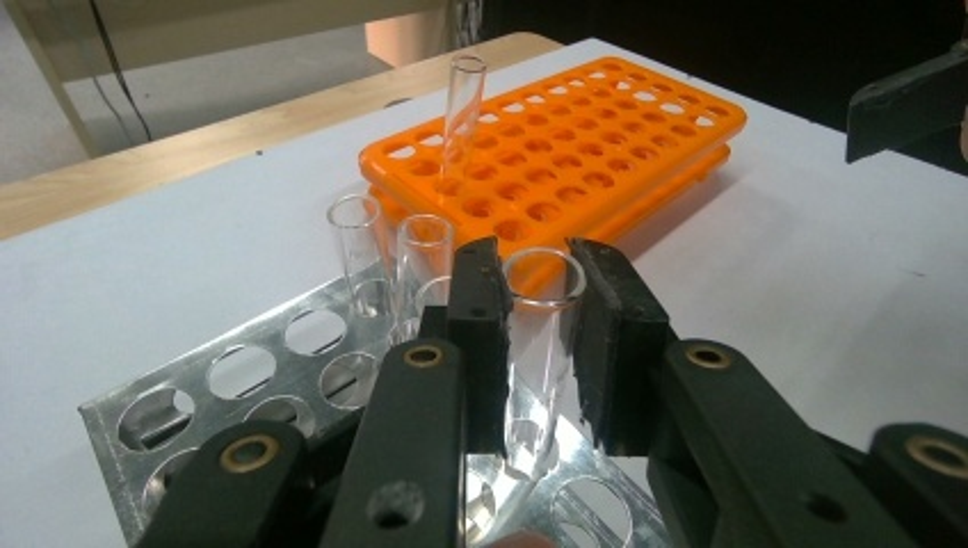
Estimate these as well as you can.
Looking at this photo, what's the depth of the test tube at (355, 213) in mm?
=> 140
Looking at this photo, what's the depth of the orange rack in mm?
=> 309
width of the test tube at (355, 213) in mm?
=> 13
How distant is the test tube at (355, 213) from the orange rack at (603, 138) in mm?
=> 214
